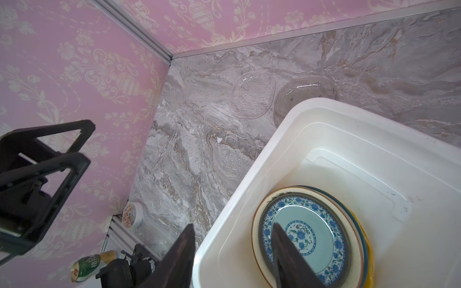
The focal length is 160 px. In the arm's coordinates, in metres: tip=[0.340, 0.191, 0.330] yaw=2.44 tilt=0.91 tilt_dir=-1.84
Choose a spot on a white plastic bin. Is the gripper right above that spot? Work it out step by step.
White plastic bin: at (409, 204)
Spot straight below the gripper: (297, 212)
Gap right in the picture: about 0.178 m
Gap up in the picture: about 0.014 m
Picture right, in the arm's axes = (cos(yaw), sin(yaw)) = (cos(2.44), sin(2.44)) = (-0.764, 0.645)
Picture up, in the arm's axes = (-sin(yaw), cos(yaw)) = (-0.645, -0.764)
Move = gap right * picture right + gap up * picture up = 0.178 * (-0.764, 0.645) + 0.014 * (-0.645, -0.764) = (-0.145, 0.104) m
New position = tip + move = (0.340, 0.191) + (-0.145, 0.104) = (0.195, 0.295) m
Length of the move = sqrt((-0.145)^2 + 0.104^2) = 0.178 m
Lined up (within 0.02 m)? 0.178 >= 0.02, so no
